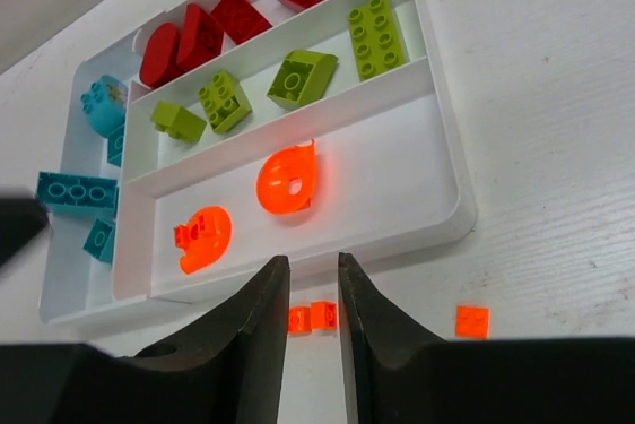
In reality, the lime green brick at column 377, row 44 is 3.2 centimetres wide.
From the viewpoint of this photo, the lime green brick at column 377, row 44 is 29.3 centimetres away.
